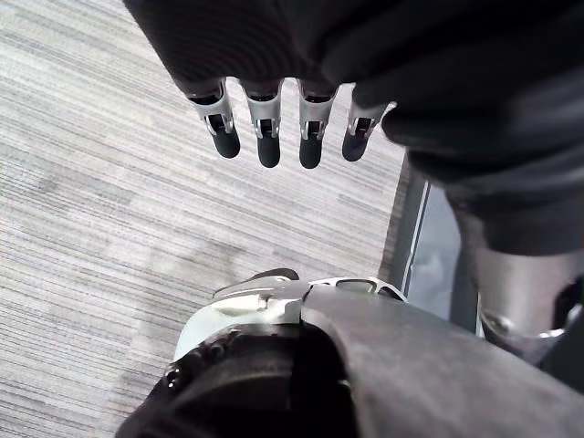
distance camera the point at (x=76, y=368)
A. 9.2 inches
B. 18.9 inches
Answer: B
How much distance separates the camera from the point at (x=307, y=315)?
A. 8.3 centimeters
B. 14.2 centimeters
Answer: B
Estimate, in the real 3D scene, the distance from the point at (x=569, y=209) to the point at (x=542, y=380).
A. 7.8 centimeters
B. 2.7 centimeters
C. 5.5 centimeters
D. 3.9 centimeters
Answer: C
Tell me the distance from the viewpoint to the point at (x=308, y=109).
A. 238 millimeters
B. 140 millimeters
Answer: B
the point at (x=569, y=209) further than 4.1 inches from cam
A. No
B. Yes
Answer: A
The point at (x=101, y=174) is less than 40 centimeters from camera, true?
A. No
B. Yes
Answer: A
